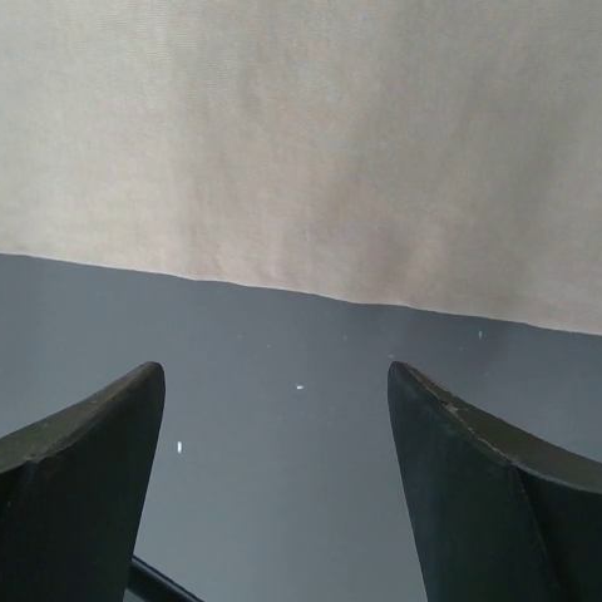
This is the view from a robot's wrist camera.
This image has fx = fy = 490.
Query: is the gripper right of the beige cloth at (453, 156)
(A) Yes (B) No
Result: (B)
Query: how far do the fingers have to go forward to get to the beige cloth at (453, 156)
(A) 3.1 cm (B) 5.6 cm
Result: (B)
